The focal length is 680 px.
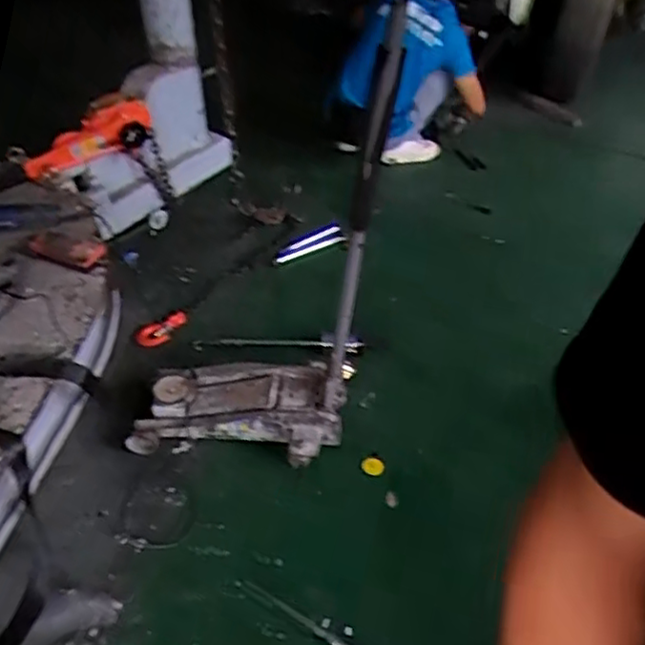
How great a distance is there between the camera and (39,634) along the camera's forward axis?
1.411 meters

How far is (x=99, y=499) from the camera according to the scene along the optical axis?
1.652 meters

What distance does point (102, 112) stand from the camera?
6.015 feet

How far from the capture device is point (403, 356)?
1839 mm

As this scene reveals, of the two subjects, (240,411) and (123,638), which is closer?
(123,638)

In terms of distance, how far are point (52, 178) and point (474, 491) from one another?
1.337m

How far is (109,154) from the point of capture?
6.052 feet

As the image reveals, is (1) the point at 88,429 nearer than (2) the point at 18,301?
No

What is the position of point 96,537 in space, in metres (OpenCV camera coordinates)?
(-0.524, 0.499, 1.579)

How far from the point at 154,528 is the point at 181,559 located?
0.153m

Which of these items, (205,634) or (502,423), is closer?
(205,634)

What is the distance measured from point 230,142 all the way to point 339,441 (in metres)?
1.095

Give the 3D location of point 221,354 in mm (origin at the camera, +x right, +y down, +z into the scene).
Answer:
(-290, 92, 1958)

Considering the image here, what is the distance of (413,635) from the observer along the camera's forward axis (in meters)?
1.364

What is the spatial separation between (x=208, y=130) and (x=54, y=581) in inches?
54.97

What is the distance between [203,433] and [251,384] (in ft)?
0.571

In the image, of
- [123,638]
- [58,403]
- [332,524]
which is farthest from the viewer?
[332,524]

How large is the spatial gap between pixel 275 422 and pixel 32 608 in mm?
715

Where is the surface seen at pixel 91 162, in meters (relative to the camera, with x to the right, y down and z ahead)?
(-0.623, -0.430, 1.833)

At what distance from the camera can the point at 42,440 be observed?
1.213m

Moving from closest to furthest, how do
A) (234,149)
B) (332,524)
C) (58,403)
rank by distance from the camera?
(58,403)
(332,524)
(234,149)

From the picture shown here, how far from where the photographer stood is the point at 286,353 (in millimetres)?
1948

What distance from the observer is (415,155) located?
2.830 meters
